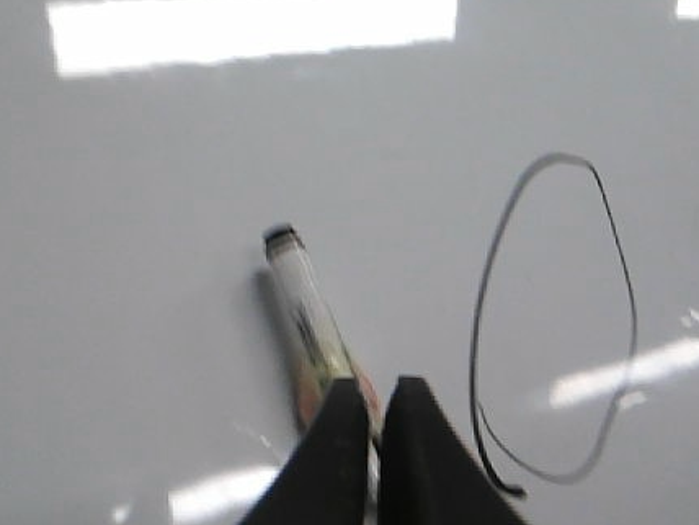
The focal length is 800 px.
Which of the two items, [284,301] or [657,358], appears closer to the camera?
[284,301]

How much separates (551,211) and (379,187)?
0.277 ft

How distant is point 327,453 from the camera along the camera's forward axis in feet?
0.301

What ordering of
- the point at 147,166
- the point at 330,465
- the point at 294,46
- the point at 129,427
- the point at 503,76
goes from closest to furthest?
the point at 330,465
the point at 129,427
the point at 147,166
the point at 294,46
the point at 503,76

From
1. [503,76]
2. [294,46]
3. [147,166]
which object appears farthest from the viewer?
[503,76]

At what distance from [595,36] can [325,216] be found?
17.6 centimetres

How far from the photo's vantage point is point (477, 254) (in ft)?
1.155

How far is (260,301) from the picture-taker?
12.35 inches

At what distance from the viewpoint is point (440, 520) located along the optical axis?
0.079 metres

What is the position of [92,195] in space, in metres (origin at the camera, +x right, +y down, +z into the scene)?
(-0.096, -0.025, 0.305)

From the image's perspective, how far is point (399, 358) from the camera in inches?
12.90

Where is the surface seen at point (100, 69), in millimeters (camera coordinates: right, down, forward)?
(-98, -76, 318)

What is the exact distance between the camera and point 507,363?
0.342m

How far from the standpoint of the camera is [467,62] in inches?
14.66

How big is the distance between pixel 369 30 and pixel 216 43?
7.1cm

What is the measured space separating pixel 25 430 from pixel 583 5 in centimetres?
31.6

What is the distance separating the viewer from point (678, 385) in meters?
0.366

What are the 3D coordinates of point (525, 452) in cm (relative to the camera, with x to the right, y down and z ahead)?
(7.2, 7.7, 33.4)

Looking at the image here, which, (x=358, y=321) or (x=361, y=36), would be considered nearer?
(x=358, y=321)

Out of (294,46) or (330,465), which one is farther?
(294,46)

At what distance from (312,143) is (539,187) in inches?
4.32

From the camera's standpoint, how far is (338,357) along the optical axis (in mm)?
299

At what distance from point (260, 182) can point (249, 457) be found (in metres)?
0.106
